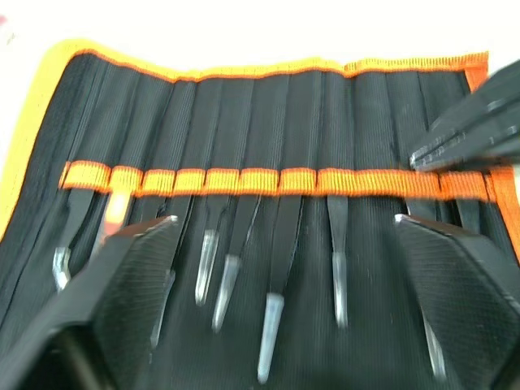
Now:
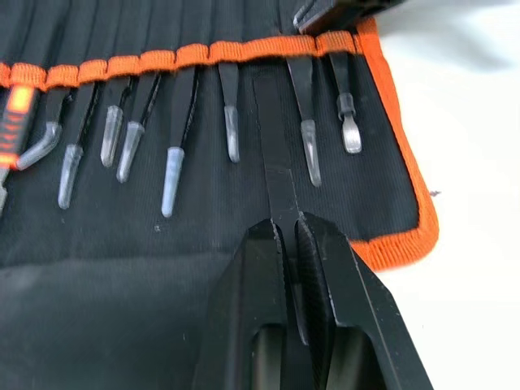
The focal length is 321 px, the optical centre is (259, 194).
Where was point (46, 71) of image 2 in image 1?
[143, 174]
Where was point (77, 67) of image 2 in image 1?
[174, 173]
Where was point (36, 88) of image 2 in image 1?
[132, 195]
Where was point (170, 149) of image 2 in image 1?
[269, 296]
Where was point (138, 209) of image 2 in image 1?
[230, 363]
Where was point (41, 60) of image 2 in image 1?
[139, 161]
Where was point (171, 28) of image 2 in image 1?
[274, 135]
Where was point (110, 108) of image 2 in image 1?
[206, 232]
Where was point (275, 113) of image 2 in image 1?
[387, 265]
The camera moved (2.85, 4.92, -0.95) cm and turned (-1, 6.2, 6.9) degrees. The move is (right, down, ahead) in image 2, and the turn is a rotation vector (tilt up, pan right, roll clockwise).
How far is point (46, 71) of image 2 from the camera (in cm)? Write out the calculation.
In image 1: (143, 174)
Lens distortion: small
With the camera's turn undone = (143, 174) rotated by (1, -6.2, -6.9) degrees = (100, 184)
Disparity in y = 184 - 71 = 113 px
Pixels from centre = 184 - 194 = -10 px
Depth = (focal length × move down - pixels from centre × move ahead) / disparity = (321 × 4.92 - (-10) × (-0.95)) / 113 = (1579.32 - 9.5) / 113 = 1569.82 / 113 = 13.9 cm
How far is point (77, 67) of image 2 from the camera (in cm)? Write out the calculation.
In image 1: (174, 173)
Lens distortion: small
With the camera's turn undone = (174, 173) rotated by (1, -6.2, -6.9) degrees = (133, 179)
Disparity in y = 179 - 67 = 112 px
Pixels from centre = 179 - 194 = -15 px
Depth = (focal length × move down - pixels from centre × move ahead) / disparity = (321 × 4.92 - (-15) × (-0.95)) / 112 = (1579.32 - 14.25) / 112 = 1565.07 / 112 = 14.0 cm
